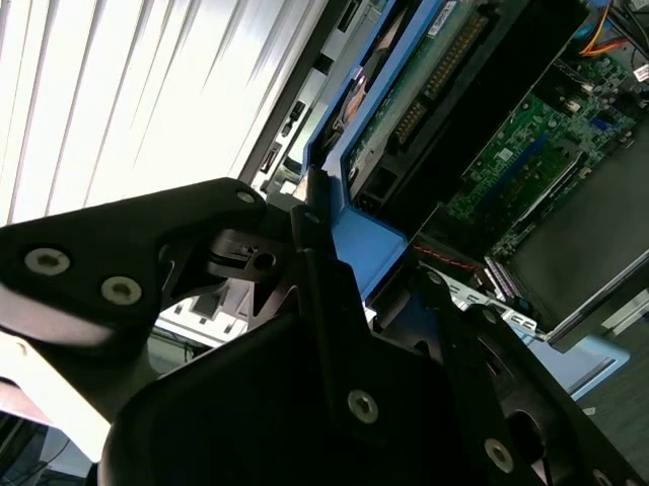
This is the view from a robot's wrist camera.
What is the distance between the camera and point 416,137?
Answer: 12.6 cm
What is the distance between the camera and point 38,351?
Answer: 6.3 cm
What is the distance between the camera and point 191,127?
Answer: 45.2 cm
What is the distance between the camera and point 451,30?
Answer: 11.8 cm
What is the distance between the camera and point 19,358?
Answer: 6.6 cm
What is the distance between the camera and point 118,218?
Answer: 8.1 cm
